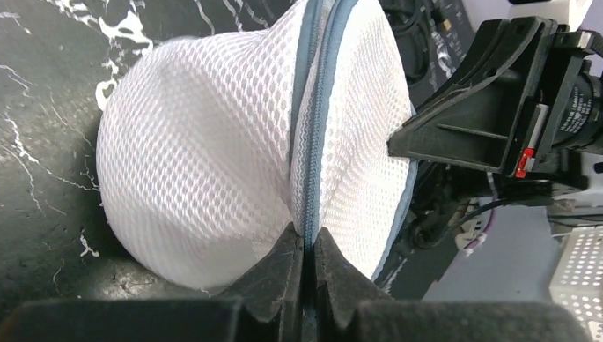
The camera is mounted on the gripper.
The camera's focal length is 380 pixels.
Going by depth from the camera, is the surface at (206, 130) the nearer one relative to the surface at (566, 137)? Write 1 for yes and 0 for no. 1
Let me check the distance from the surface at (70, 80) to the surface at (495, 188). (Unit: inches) Going straight from the surface at (70, 80) to the surface at (495, 188) covers 16.4 in.
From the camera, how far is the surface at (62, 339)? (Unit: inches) The estimated depth of the surface at (62, 339) from the camera is 1.2 in.
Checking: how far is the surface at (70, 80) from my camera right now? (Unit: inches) The camera's distance to the surface at (70, 80) comes out to 9.5 in.
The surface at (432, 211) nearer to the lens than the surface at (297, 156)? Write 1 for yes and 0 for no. 0
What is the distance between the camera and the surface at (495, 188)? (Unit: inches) The range from the camera to the surface at (495, 188) is 16.8 in.
